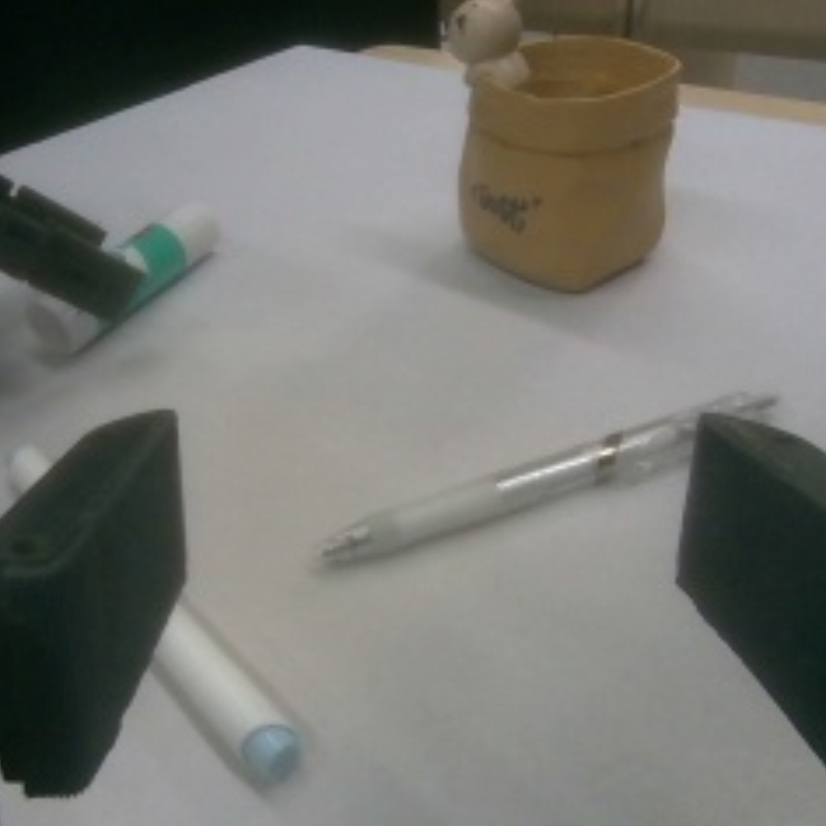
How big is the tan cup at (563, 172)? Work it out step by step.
Physical span ≈ 10.3 cm
Edges: (551, 284), (579, 41)
Span in the image = √((579 - 551)² + (284 - 41)²) = 245 px
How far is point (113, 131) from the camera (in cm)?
52.9
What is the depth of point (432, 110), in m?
0.494
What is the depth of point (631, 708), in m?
0.170
